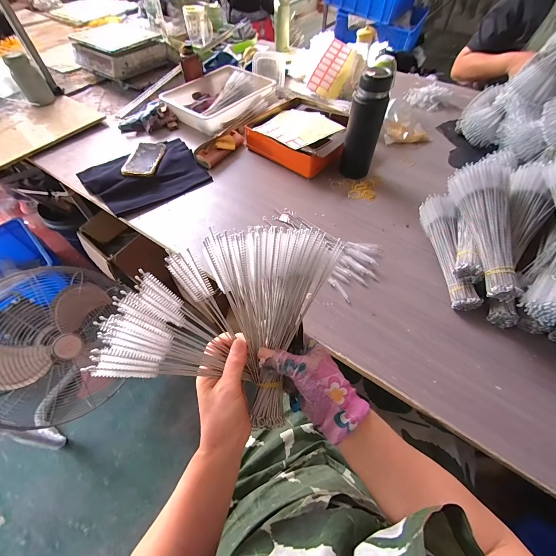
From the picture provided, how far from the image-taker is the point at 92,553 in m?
0.863

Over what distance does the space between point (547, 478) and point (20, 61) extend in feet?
5.057

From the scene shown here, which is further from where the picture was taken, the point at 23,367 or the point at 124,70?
the point at 124,70

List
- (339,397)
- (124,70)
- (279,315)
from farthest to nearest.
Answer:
(124,70), (279,315), (339,397)

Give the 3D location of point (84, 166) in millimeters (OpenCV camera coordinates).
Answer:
(-540, -309, 763)

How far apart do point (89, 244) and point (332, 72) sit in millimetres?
1066

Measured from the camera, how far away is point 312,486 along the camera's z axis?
38.9 centimetres

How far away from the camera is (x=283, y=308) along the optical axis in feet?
1.141

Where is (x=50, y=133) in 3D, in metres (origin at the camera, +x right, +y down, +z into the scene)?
(-0.679, -0.431, 0.819)

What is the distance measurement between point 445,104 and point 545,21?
18.67 inches

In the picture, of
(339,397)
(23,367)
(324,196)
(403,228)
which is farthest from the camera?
(23,367)

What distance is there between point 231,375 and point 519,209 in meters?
0.589

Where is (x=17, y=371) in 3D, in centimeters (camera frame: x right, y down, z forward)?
(-76.9, 27.7, 81.2)

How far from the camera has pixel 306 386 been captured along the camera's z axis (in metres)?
0.298

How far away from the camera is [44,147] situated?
2.669 ft

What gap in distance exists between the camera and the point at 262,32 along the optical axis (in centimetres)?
203.3

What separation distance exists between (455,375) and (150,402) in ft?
3.397

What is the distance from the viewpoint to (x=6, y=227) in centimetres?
123.3

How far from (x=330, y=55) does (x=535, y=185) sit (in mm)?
796

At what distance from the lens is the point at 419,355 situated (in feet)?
1.560

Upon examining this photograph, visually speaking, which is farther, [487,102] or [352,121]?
[487,102]

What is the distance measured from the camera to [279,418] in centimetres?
32.2

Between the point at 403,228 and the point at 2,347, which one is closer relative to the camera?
the point at 403,228
